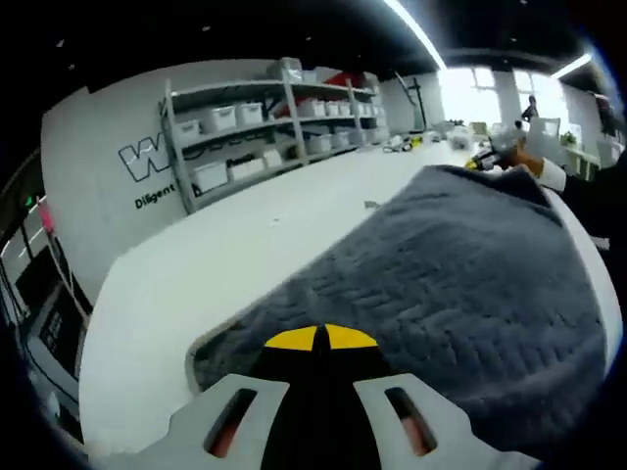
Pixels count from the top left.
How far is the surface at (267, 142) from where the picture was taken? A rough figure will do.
approximately 2.81m
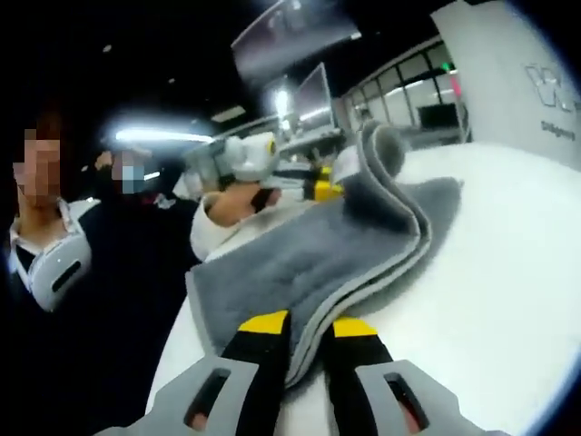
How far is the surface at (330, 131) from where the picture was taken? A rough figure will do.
approximately 0.55m
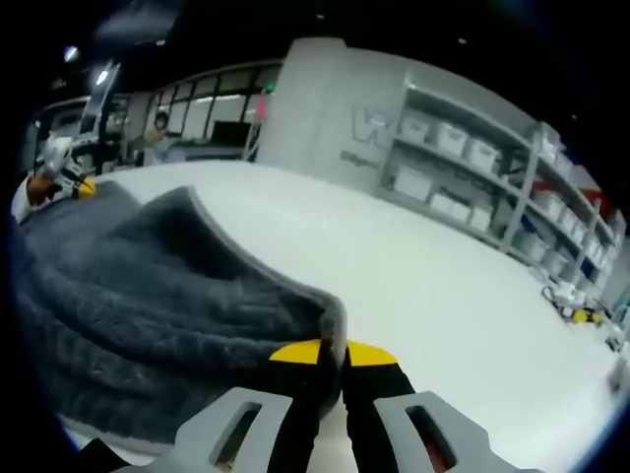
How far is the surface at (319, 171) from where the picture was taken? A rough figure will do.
approximately 2.57m
